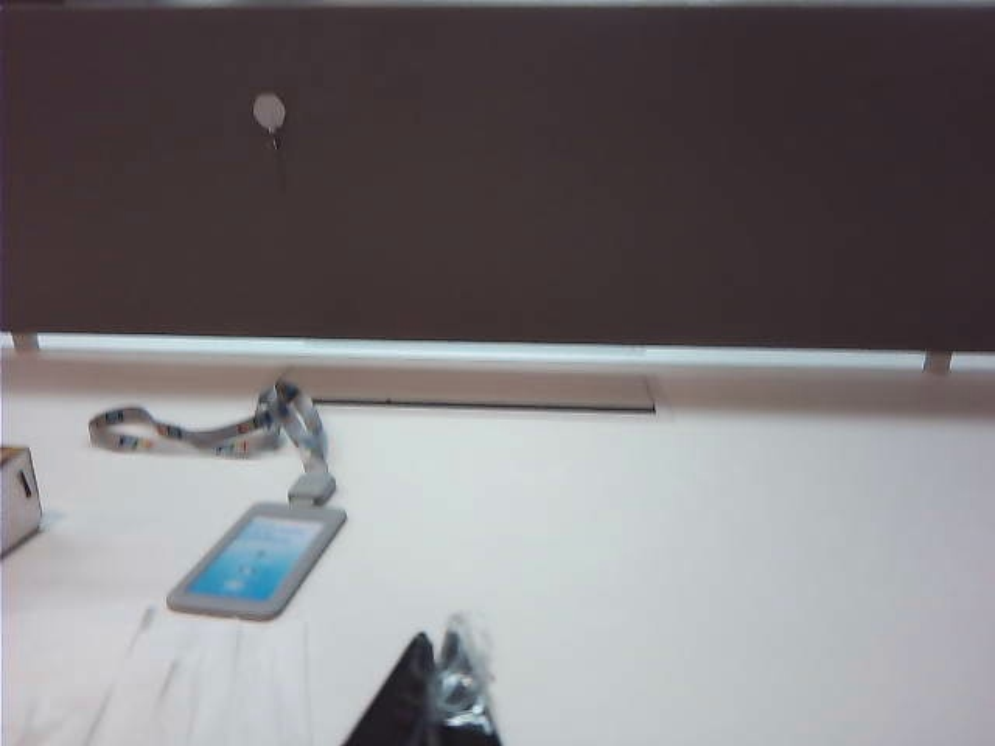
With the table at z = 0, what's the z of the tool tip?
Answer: approximately 19.3 cm
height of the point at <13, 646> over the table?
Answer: approximately 0.0 cm
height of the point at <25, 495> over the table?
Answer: approximately 2.8 cm
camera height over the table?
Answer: approximately 26.1 cm
